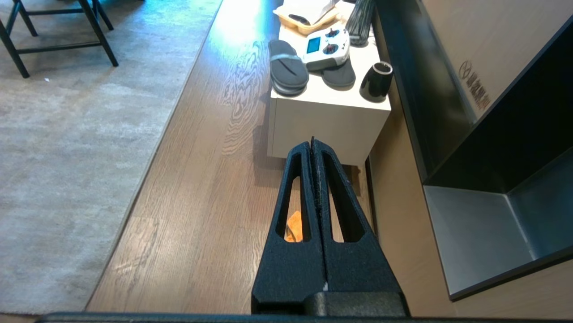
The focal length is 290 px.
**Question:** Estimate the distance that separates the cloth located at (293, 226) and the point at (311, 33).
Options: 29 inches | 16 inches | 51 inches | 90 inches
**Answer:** 29 inches

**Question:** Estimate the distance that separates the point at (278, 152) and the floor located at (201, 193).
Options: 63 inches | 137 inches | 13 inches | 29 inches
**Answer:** 13 inches

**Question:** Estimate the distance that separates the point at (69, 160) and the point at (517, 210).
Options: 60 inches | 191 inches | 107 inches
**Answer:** 60 inches

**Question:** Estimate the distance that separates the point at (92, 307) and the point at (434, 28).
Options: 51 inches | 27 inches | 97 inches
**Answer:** 51 inches

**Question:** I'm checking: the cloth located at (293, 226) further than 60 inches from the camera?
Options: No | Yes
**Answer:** No

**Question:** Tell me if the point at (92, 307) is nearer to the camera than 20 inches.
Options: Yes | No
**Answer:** No

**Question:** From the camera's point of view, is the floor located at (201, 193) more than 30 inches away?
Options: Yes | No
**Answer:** Yes

